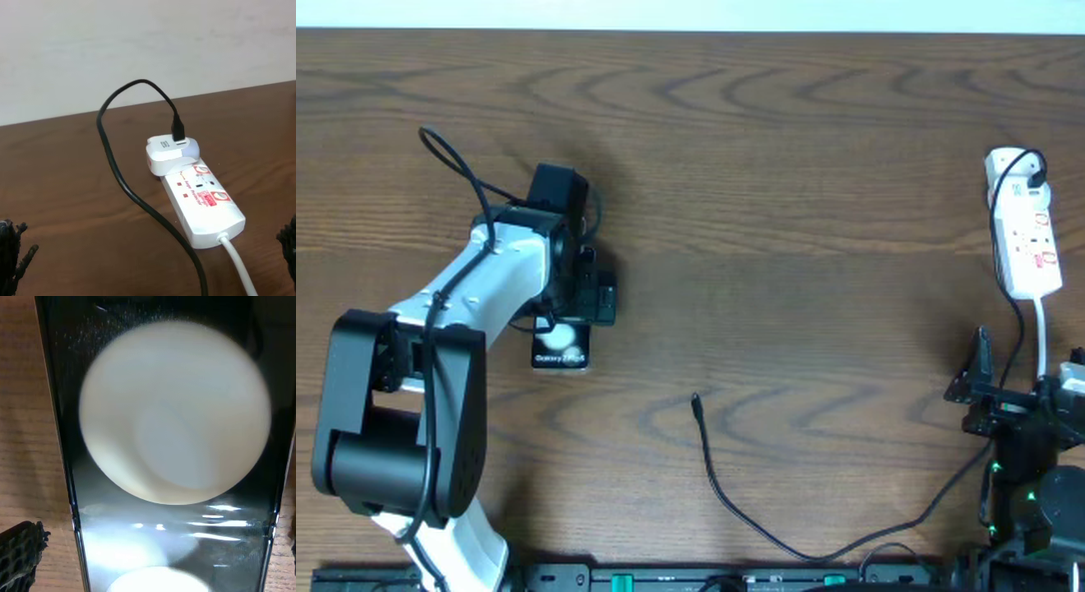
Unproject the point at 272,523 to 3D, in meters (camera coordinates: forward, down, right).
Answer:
(0.088, 0.027, 0.043)

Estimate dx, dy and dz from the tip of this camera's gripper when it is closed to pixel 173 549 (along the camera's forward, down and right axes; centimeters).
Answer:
(0.0, 0.4, 0.3)

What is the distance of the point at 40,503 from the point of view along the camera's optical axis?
10.4 centimetres

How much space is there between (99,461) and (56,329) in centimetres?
3.9

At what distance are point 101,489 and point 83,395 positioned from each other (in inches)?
1.24

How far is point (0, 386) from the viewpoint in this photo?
0.09 m

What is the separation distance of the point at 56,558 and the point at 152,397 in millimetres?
82

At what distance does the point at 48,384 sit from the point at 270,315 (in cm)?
6.6

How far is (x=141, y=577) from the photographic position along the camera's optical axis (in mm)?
103

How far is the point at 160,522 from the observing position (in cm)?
9.1

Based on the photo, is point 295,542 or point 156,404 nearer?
point 156,404

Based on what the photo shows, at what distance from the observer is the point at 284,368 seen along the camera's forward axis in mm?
69

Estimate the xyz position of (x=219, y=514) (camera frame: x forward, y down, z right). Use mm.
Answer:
(88, 24, 24)

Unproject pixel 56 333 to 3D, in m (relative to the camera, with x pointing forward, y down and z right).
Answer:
(0.074, -0.030, -0.025)

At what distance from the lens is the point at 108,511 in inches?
3.64

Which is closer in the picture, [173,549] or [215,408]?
[215,408]

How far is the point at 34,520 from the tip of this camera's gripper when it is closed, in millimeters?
52

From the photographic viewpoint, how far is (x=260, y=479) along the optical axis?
8.2cm

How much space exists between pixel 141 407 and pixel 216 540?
2.12 inches

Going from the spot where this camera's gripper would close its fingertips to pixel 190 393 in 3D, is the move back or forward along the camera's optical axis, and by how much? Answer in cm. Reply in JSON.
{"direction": "back", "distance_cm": 2.2}

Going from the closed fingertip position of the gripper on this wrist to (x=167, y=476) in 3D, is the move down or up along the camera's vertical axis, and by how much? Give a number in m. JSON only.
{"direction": "up", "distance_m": 0.024}

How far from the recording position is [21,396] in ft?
0.29

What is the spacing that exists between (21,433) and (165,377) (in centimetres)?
5.4

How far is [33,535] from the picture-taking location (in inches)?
4.03
